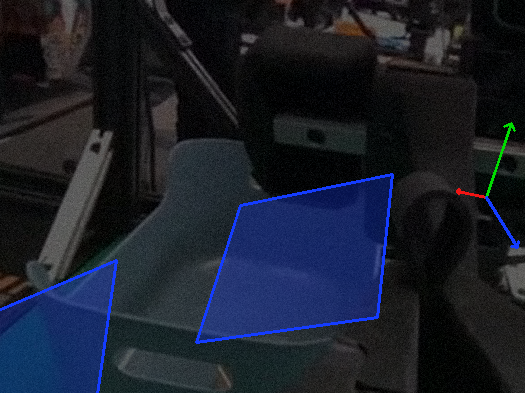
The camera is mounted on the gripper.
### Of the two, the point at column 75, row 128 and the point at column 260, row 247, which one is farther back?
point at column 75, row 128

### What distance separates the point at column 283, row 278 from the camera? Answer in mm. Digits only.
550

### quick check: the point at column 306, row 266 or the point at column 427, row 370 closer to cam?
point at column 427, row 370

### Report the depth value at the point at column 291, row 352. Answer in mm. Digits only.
280

